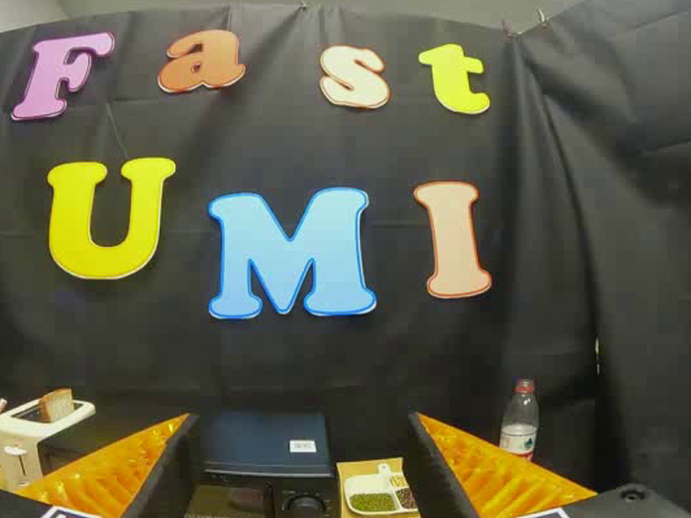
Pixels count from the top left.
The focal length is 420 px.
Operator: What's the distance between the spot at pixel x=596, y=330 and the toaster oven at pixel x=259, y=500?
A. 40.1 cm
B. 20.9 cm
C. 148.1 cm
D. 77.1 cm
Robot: D
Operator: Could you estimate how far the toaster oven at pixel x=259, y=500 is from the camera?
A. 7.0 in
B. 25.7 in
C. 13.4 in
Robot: C
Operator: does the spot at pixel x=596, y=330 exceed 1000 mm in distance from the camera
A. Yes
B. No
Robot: B
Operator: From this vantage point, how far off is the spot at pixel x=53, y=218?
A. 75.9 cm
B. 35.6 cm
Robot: A
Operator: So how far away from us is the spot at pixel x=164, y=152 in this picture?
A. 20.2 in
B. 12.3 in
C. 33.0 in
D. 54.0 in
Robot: C
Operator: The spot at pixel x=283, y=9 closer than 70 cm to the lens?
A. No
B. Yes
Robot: A
